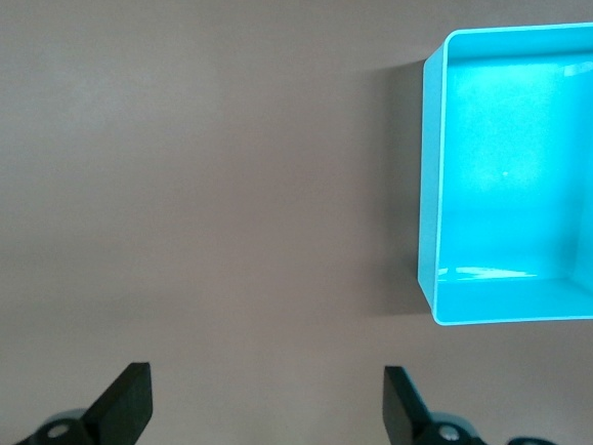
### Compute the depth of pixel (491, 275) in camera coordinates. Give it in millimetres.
Approximately 488 mm.

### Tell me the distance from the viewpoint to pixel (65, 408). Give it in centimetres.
I'd say 54.7 cm.

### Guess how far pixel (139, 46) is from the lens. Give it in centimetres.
Depth: 42.9 cm.

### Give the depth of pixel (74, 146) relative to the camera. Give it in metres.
The camera is 0.456 m from pixel (74, 146).

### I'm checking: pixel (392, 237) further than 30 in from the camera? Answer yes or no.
No.

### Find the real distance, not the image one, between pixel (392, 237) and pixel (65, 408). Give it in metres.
About 0.508 m, straight-line.

